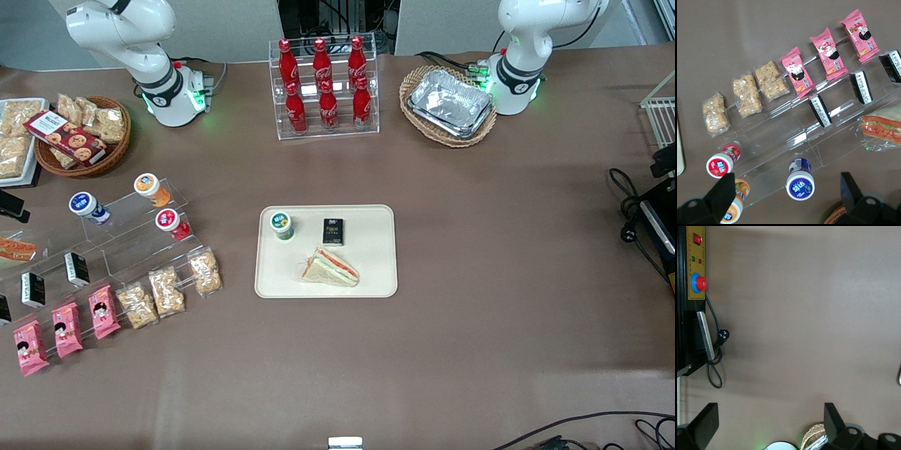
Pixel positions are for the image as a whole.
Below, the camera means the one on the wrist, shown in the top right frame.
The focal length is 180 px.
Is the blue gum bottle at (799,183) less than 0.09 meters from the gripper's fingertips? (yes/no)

No

